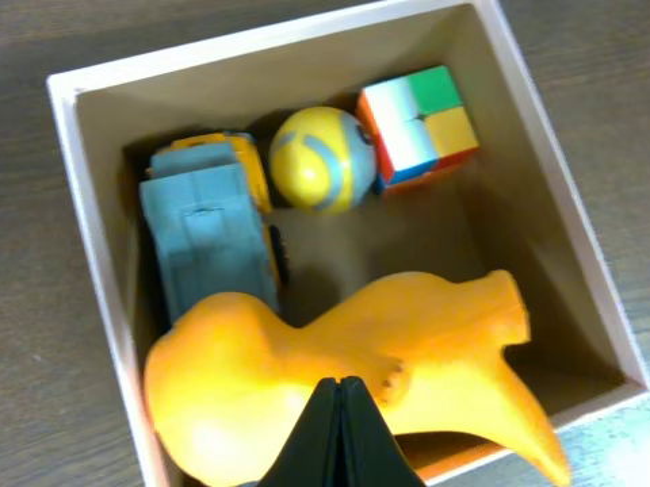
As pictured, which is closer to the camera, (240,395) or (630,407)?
(240,395)

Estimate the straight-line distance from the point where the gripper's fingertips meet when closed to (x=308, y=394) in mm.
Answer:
46

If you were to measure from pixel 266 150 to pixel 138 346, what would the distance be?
14.3 centimetres

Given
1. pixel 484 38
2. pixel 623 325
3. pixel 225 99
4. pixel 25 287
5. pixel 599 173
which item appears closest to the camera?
pixel 623 325

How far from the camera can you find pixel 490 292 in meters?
0.146

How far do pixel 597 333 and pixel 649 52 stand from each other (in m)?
0.256

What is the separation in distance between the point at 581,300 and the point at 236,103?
0.186m

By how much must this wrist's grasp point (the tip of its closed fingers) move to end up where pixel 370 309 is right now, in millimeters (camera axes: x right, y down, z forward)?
(13, -11, 60)

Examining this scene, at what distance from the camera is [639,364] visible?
0.160 metres

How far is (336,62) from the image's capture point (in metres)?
0.216

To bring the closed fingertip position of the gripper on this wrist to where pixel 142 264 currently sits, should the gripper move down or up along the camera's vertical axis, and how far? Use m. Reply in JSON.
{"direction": "up", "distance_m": 0.025}

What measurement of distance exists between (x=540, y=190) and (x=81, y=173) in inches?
7.43

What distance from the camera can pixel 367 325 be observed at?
0.150m

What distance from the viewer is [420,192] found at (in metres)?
0.278

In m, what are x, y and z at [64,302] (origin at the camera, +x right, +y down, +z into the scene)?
(-0.150, 0.034, 0.259)

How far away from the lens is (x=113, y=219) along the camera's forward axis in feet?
0.605

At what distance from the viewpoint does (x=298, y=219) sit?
272mm

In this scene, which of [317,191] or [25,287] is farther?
[25,287]

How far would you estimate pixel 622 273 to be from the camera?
0.911ft

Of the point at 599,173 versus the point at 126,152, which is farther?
the point at 599,173

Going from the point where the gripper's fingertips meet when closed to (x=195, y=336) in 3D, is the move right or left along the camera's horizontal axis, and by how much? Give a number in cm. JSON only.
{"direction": "left", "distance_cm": 4.7}

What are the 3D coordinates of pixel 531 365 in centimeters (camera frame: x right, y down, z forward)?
(11.5, 6.8, 23.8)

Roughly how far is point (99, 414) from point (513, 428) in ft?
0.719

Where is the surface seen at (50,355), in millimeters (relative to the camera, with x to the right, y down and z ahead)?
(-154, 63, 253)

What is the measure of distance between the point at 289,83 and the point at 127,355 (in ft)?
0.475

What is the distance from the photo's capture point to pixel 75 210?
0.270 m

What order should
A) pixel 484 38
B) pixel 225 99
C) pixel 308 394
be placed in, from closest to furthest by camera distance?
pixel 308 394 < pixel 484 38 < pixel 225 99
